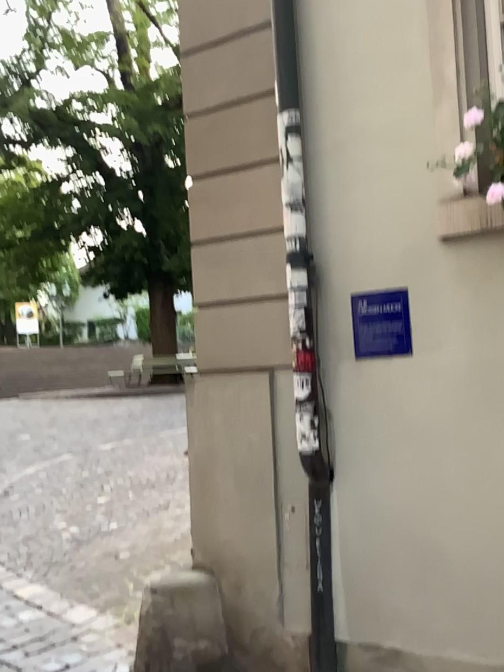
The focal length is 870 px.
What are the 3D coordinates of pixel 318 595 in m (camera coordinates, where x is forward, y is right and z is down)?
(3.76, 0.29, 1.12)

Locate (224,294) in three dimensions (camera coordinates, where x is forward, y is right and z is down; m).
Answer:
(4.12, -0.13, -0.20)

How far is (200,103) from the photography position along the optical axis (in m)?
4.23

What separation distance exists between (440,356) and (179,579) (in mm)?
1706

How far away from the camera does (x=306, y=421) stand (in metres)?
3.70

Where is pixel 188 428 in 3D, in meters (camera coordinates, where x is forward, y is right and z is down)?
(4.21, -0.31, 0.45)

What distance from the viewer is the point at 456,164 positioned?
3407 mm

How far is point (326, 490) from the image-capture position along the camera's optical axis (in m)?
3.70

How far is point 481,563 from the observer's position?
3325 millimetres

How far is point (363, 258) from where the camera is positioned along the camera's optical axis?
3.67m

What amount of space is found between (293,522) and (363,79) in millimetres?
1955

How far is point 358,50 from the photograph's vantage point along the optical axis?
3689 millimetres

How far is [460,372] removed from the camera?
3388mm

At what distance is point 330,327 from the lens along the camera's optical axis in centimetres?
375

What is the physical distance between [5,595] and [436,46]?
12.2 feet
